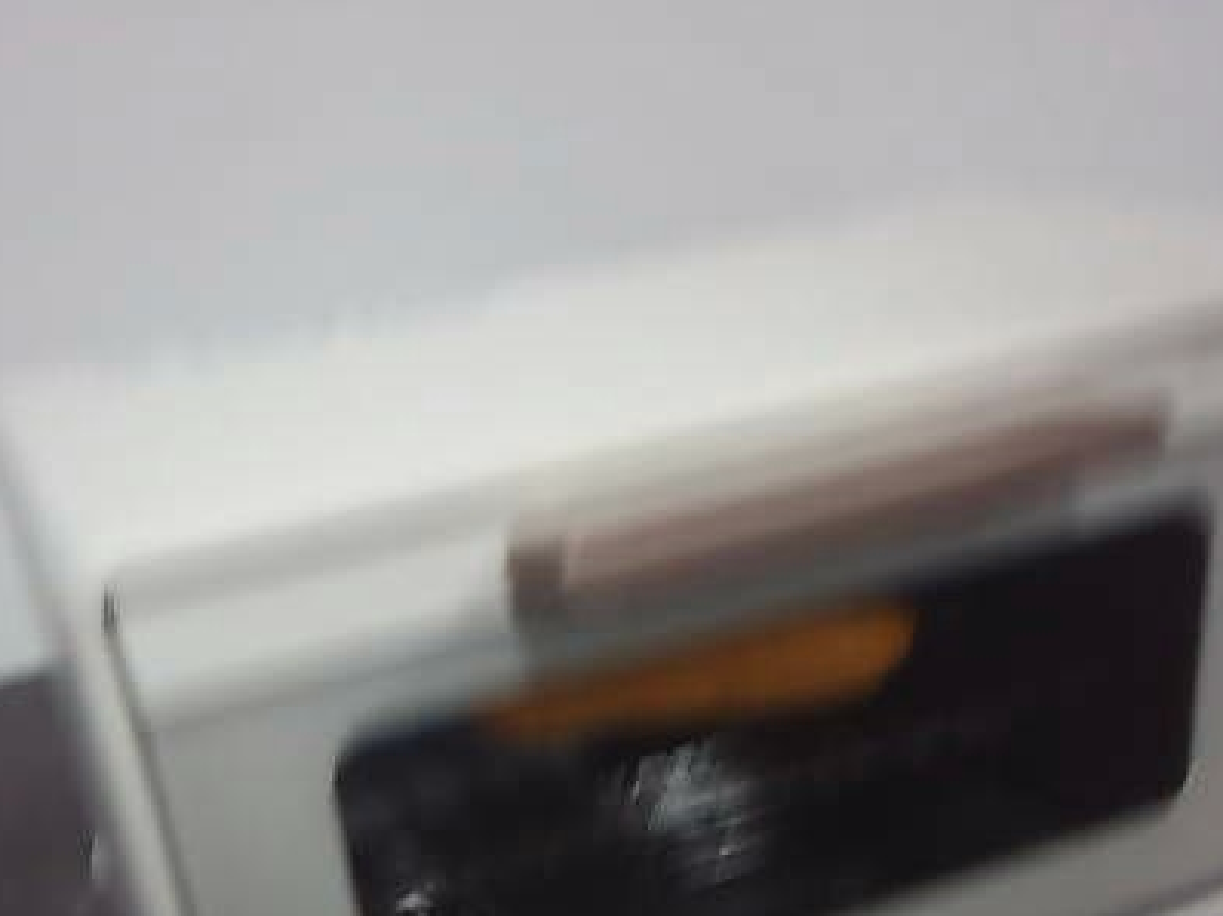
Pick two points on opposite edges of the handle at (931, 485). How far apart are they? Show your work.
True size ≈ 13.4 cm
Endpoints: (507, 575), (1163, 437)
Size in the image = sqrt((1163 - 507)^2 + (575 - 437)^2) = 670 px
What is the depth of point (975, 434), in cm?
28.6
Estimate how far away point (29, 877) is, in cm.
56.0
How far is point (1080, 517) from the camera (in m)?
0.319
